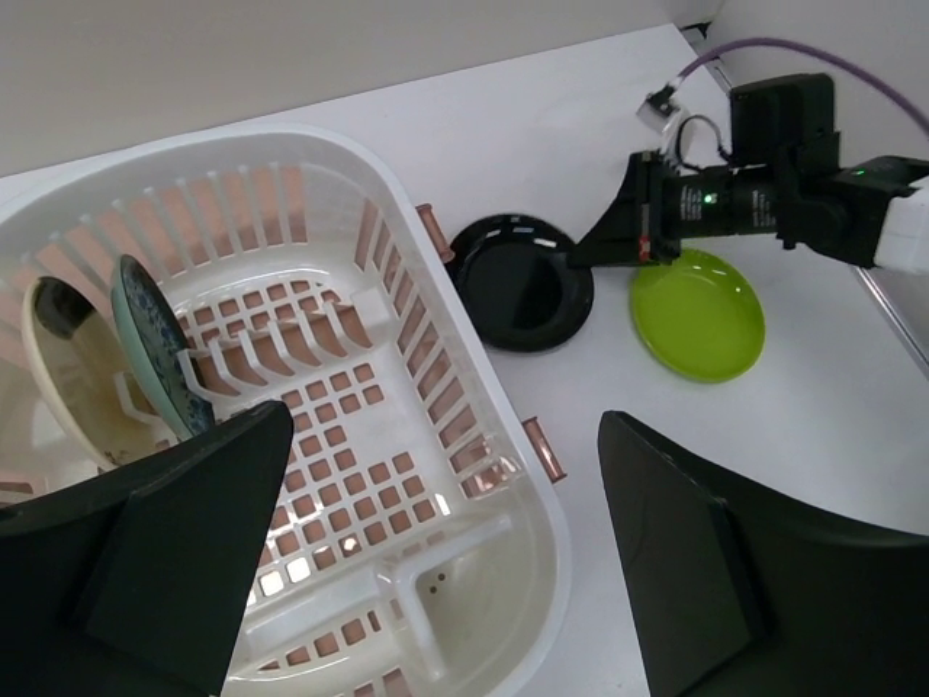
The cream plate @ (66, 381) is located 12.5in from the end effector's fingertips.
